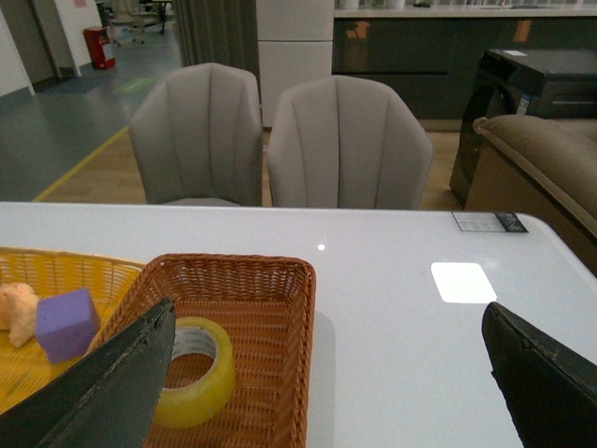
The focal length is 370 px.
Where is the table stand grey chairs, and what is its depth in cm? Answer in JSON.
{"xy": [281, 140], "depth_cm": 93.2}
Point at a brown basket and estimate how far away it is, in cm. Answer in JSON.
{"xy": [271, 271], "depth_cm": 54.3}
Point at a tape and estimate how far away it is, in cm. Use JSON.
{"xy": [194, 371], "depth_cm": 45.6}
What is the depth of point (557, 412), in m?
0.07
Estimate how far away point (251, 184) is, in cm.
112.0
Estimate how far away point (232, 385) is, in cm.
41.5
